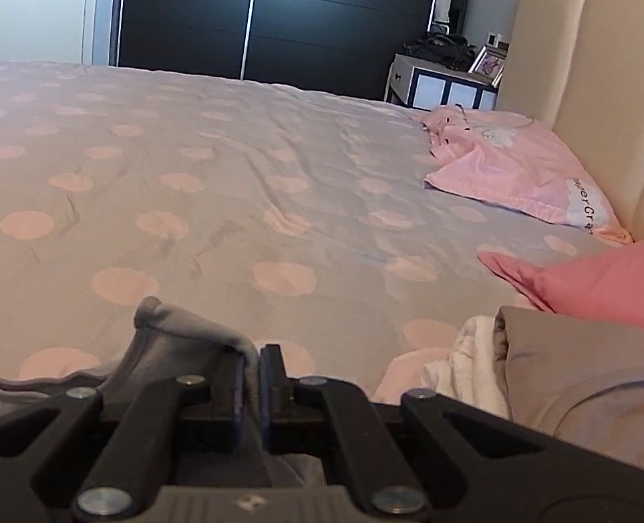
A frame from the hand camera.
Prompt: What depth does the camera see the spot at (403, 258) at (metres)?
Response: Approx. 0.679 metres.

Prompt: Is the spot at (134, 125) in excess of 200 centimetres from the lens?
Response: Nope.

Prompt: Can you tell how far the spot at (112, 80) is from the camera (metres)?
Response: Approx. 1.297 metres.

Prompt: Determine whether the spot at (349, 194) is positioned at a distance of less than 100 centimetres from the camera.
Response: Yep.

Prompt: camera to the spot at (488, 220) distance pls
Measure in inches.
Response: Approx. 34.0 inches.

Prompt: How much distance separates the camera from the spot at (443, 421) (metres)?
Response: Approx. 0.083 metres.

